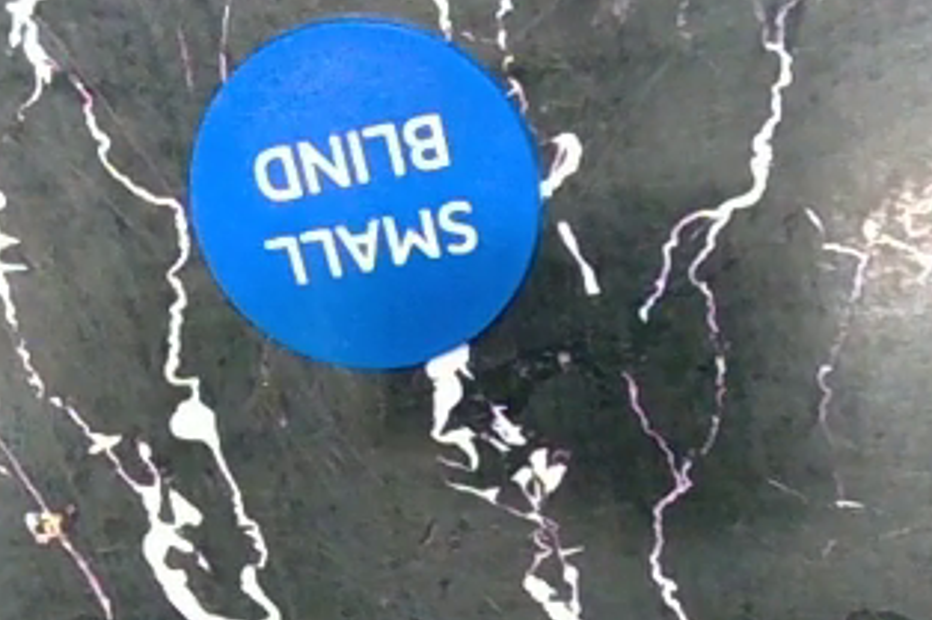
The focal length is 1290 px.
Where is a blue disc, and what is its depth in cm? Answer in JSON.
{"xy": [369, 158], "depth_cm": 17.5}
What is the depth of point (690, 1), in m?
0.168
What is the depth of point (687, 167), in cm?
17.7
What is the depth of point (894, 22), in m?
0.168
